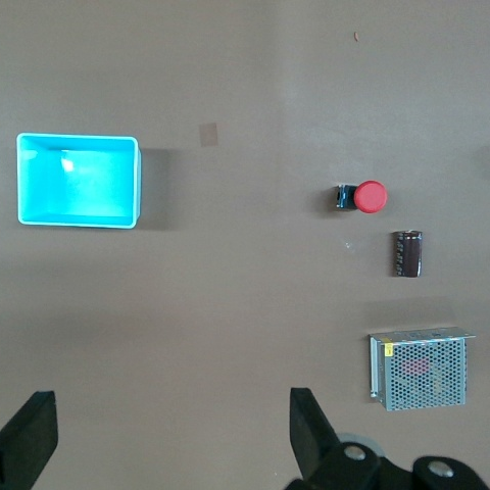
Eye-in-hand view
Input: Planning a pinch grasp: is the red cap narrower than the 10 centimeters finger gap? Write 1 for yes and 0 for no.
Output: 1
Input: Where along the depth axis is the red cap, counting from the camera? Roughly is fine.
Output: Approximately 47 centimeters.
